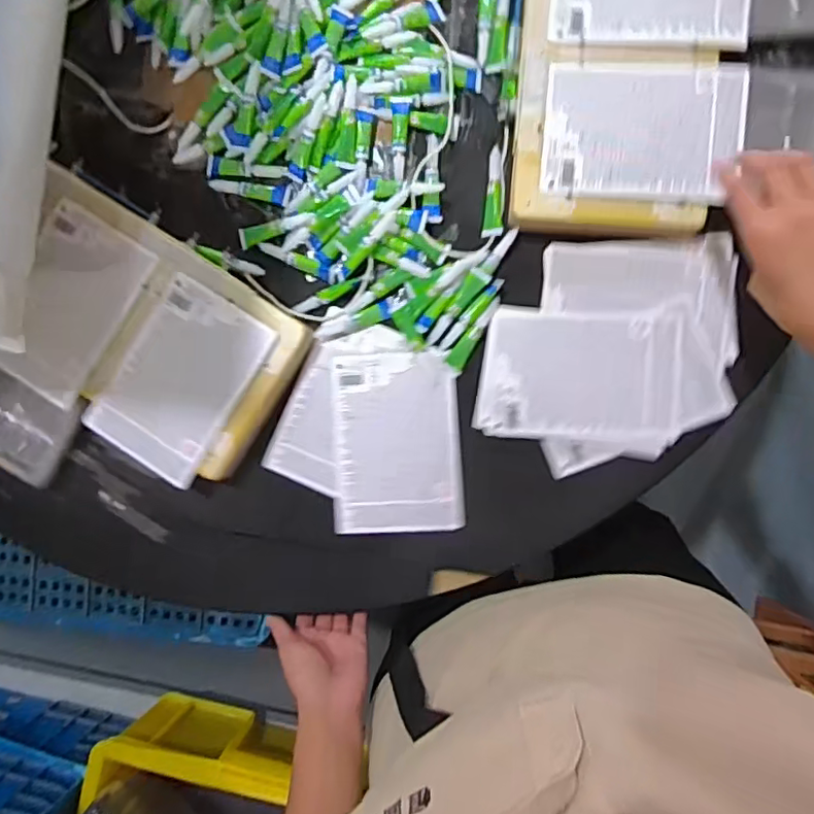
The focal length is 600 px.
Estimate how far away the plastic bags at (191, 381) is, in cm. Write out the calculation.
Edges: (232, 302), (131, 458)
Physical span ≈ 17.2 cm
Apparent span = √((232 − 131)² + (458 − 302)²) = 186 px
Depth = focal length × physical span ÷ apparent span = 600 × 17.2 ÷ 186 = 55.5 cm
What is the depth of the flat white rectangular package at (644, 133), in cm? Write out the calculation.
Edges: (543, 133), (744, 133)
Physical span ≈ 17.6 cm
Apparent span = 744 − 543 = 201 px
Depth = focal length × physical span ÷ apparent span = 600 × 17.6 ÷ 201 = 52.5 cm
